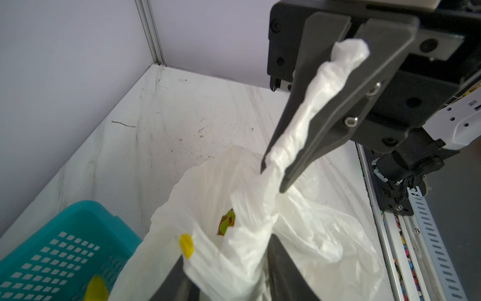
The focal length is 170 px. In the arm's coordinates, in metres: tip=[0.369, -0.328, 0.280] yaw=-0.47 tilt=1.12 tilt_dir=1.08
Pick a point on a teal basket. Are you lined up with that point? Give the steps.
Teal basket: pixel (86, 243)
Going straight down, the gripper lands at: (234, 246)
Offset right in the picture ≈ -0.227 m
Offset up in the picture ≈ 0.036 m
Picture right, in the arm's axes = (cos(yaw), sin(yaw)) = (cos(-0.47), sin(-0.47)) = (0.892, -0.453)
Picture up, in the arm's axes = (-sin(yaw), cos(yaw)) = (0.453, 0.892)
Move = offset right * picture right + offset up * picture up = -0.227 * (0.892, -0.453) + 0.036 * (0.453, 0.892) = (-0.186, 0.135) m
Goal = tip + move = (0.369, -0.328) + (-0.186, 0.135) = (0.183, -0.193) m
Length of the move = sqrt((-0.186)^2 + 0.135^2) = 0.230 m
Lined up (within 0.02 m)? 0.230 >= 0.02, so no
